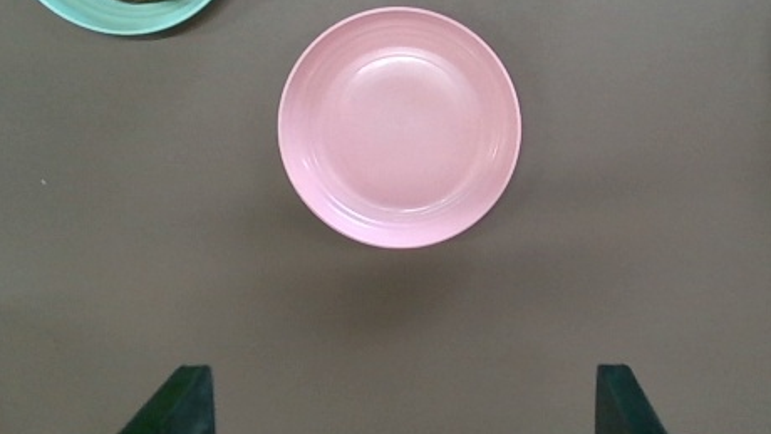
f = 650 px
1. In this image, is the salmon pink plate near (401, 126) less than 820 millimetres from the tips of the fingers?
Yes
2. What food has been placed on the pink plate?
There is no food on the pink plate, as it is empty.
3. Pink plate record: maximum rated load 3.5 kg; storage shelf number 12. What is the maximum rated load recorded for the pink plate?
The maximum rated load recorded for the pink plate is 3.5 kg.
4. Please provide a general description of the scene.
The photograph shows a plain, greyish-brown surface viewed from above, with an empty pink plate near the top centre. Part of a turquoise plate holding something dark is visible at the upper left edge. The two dark tips of the gripper appear along the bottom edge.
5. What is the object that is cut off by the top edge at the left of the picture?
It is a turquoise plate, only part of which is visible.
